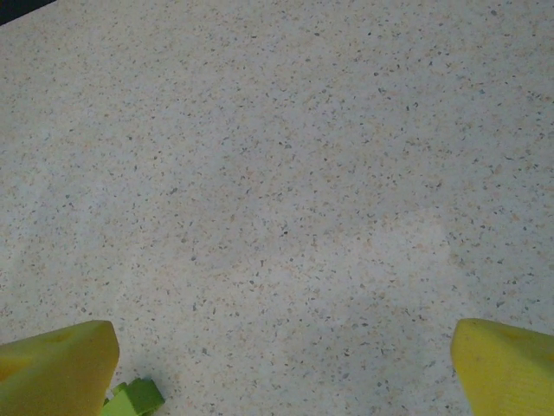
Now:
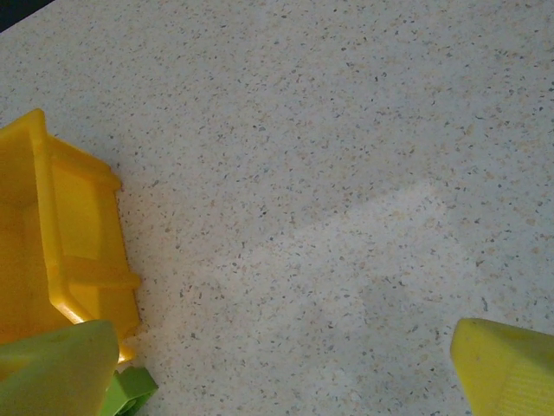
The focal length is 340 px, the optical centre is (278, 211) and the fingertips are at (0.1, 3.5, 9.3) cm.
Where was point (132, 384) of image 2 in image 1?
[140, 398]
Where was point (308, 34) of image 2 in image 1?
[341, 54]
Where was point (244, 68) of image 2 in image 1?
[273, 82]
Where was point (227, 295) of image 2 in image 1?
[242, 313]
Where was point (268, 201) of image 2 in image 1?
[290, 221]
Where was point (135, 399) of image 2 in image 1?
[143, 414]
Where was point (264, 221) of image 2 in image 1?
[285, 241]
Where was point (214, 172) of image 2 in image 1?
[235, 186]
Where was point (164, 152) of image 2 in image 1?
[185, 160]
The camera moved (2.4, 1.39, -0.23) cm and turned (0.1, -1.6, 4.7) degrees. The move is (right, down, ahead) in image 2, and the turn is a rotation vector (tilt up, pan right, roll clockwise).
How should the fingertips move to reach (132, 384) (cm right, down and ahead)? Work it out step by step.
In image 1: (140, 398)
Lens distortion: small
With the camera's turn undone = (140, 398) rotated by (-0.1, 1.6, -4.7) degrees = (166, 407)
Parallax in x = 166 - 132 = 34 px
Pixels from centre = 166 - 278 = -112 px
Depth = (focal length * move right - pixels from centre * move ahead) / parallax = (340 * 2.4 - (-112) * (-0.23)) / 34 = (816 - 25.76) / 34 = 790.24 / 34 = 23.2 cm
Right of the camera: about -10.1 cm
Down from the camera: about 12.0 cm
Offset = (right, down, depth) - fingertips = (-10.1, 12.0, 23.2) - (0.1, 3.5, 9.3) = (-10.2, 8.5, 13.9) cm
Would the fingertips close on that exact spot? no
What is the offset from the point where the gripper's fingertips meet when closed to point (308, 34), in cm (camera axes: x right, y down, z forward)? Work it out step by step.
In image 1: (341, 54)
Lens distortion: small
With the camera's turn undone = (341, 54) rotated by (-0.1, 1.6, -4.7) degrees = (338, 49)
Parallax in x = 338 - 308 = 30 px
Pixels from centre = 338 - 278 = 60 px
Depth = (focal length * move right - pixels from centre * move ahead) / parallax = (340 * 2.4 - 60 * (-0.23)) / 30 = (816 - (-13.8)) / 30 = 829.8 / 30 = 27.7 cm
Right of the camera: about 2.5 cm
Down from the camera: about -14.6 cm
Offset = (right, down, depth) - fingertips = (2.5, -14.6, 27.7) - (0.1, 3.5, 9.3) = (2.4, -18.1, 18.4) cm
Would the fingertips close on that exact spot? no
